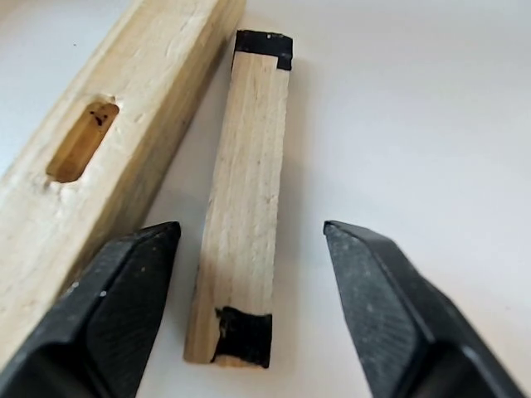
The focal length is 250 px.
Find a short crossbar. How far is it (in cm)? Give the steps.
Location: (249, 166)
Endpoints: (210, 195), (278, 202)
Span in pixels = √((278 - 210)² + (202 - 195)²) = 68 px
Physical span ≈ 2.6 cm
Distance from the camera = focal length × physical span / span in pixels = 250 × 2.6 / 68 = 9.6 cm
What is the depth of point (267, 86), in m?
0.113
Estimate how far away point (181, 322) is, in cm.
9.1
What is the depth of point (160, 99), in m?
0.089
